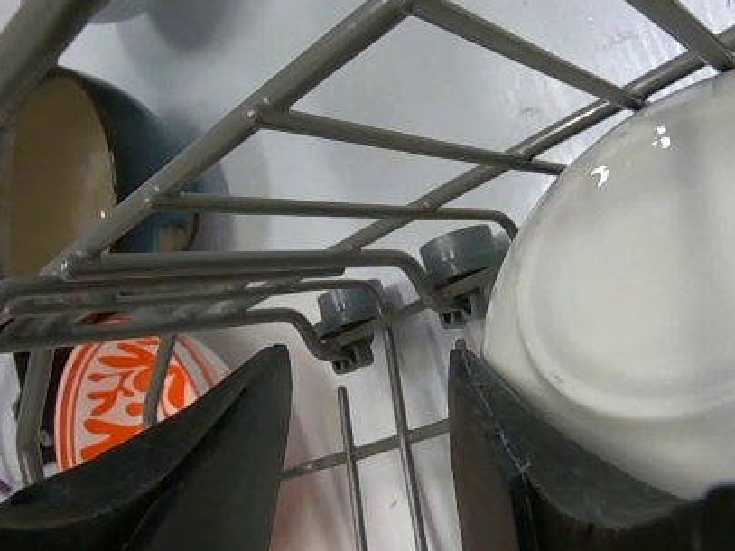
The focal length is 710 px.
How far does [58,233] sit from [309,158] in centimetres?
13.6

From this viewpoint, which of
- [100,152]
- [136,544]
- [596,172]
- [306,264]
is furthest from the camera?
[100,152]

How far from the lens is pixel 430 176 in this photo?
0.274 metres

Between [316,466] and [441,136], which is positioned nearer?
[441,136]

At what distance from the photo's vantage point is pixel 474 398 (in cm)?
11.2

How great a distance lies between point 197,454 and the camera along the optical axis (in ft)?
0.296

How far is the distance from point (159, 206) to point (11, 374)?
434mm

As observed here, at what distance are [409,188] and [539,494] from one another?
0.708 feet

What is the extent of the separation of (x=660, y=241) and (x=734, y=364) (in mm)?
23

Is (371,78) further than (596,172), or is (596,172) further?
(371,78)

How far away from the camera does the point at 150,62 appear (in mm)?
383

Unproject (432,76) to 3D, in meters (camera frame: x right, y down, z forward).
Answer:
(0.025, -0.077, 0.274)

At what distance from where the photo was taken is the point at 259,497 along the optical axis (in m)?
0.120

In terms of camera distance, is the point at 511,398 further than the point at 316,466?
No

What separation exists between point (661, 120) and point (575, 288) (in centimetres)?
3.2

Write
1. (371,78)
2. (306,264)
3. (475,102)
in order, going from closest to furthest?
(306,264) → (475,102) → (371,78)

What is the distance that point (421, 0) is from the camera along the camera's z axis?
0.084 m

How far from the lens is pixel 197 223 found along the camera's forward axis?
0.360 metres

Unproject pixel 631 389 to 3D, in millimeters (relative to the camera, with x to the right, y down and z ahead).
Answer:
(39, 17, 105)

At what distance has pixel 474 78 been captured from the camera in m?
0.262

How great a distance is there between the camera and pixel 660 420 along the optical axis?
0.329ft

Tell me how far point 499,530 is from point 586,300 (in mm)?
48

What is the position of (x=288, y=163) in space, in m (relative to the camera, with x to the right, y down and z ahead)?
(-0.036, -0.050, 0.322)
